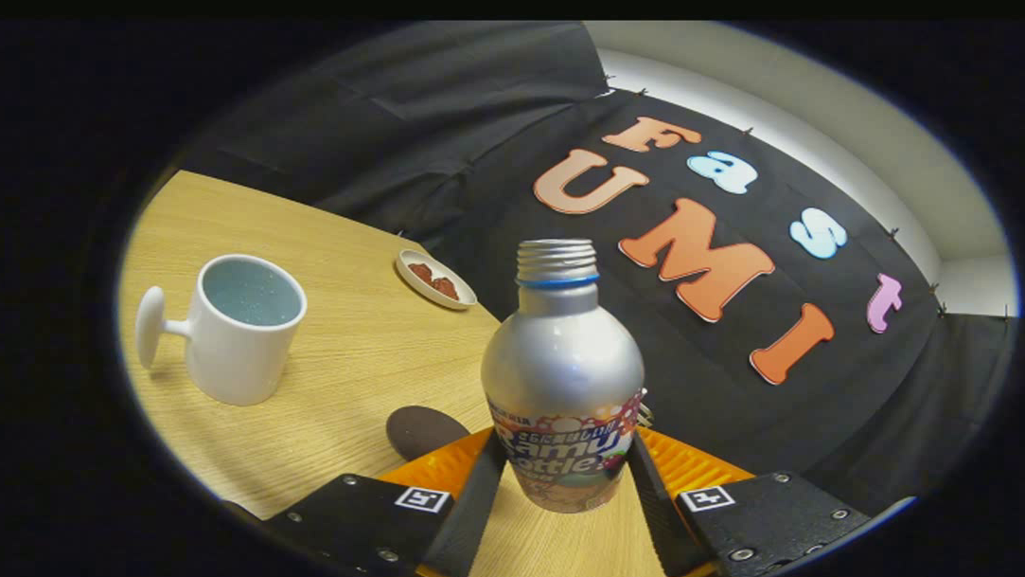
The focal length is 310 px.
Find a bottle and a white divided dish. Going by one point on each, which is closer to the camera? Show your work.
Bottle: pixel (564, 356), depth ≈ 9.9 cm
White divided dish: pixel (463, 304), depth ≈ 59.0 cm
Depths: 9.9 < 59.0
Closer: bottle
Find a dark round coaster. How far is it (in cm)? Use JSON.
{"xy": [421, 430], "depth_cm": 24.3}
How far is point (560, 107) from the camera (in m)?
0.84
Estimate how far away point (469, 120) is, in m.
0.70
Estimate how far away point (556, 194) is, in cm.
89.1
